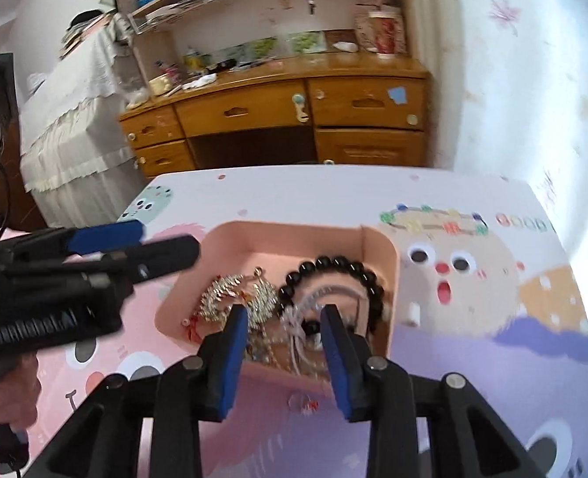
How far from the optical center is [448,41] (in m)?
0.366

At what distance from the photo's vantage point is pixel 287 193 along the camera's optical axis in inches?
14.03

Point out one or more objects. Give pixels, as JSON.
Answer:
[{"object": "tablecloth", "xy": [517, 385]}]

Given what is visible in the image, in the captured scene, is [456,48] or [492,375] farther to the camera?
[456,48]

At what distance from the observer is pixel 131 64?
94.2cm

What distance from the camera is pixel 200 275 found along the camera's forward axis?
24.6cm

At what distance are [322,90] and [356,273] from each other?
2.092ft

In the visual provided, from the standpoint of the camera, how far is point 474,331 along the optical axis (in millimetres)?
180

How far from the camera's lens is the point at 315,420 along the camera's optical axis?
0.161 m

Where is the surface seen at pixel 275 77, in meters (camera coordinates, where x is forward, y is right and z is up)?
(0.685, -0.050, 0.474)

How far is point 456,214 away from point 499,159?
7.41 inches

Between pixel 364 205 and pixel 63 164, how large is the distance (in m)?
1.619

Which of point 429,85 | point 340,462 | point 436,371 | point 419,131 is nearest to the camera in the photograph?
point 340,462

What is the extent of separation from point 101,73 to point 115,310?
4.601 feet

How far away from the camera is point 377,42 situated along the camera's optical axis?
0.689m

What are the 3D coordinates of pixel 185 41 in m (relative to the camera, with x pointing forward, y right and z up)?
(1.066, -0.565, 1.066)

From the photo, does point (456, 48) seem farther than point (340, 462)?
Yes

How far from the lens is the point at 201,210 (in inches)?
14.43
